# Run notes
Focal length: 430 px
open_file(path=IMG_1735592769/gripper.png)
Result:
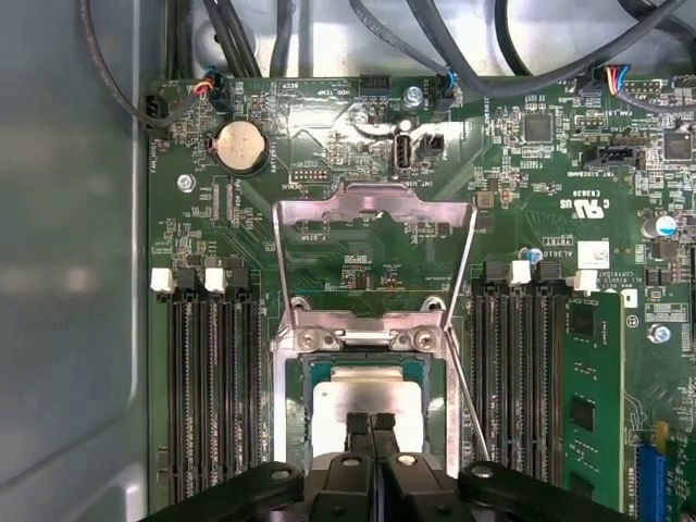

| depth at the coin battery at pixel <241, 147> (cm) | 17.3 |
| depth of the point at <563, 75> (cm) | 17.0 |
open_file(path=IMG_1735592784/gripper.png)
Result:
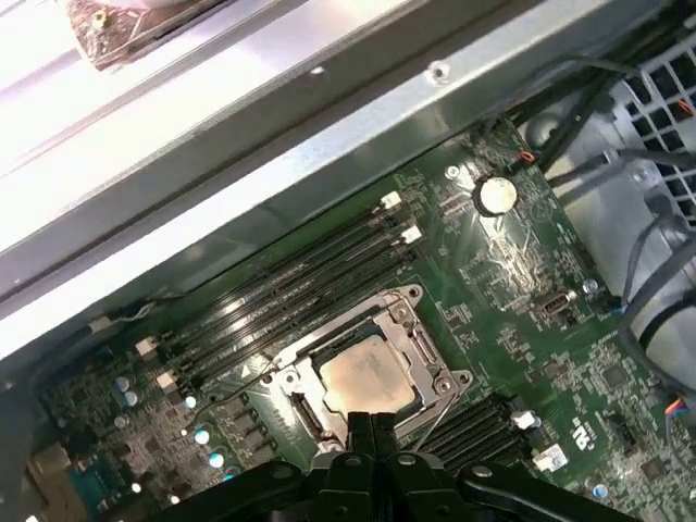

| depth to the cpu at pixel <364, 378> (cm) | 23.2 |
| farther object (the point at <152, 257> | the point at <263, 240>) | point at <263, 240> |
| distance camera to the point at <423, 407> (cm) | 23.4 |
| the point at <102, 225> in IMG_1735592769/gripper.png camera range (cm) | 15.1 |
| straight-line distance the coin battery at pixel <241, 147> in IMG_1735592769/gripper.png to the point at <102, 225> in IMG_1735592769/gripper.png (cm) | 6.0 |
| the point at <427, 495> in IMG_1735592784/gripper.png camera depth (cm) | 9.6 |
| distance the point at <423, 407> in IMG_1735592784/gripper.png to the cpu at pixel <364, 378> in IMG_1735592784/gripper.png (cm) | 3.6 |
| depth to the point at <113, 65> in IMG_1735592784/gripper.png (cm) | 25.8 |
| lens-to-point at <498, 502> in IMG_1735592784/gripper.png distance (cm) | 10.2 |
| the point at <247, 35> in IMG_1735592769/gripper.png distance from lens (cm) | 19.7 |
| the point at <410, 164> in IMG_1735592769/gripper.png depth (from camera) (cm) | 16.5 |
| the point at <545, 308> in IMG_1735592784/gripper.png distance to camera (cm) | 23.0 |
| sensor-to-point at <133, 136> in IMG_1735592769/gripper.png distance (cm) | 17.2 |
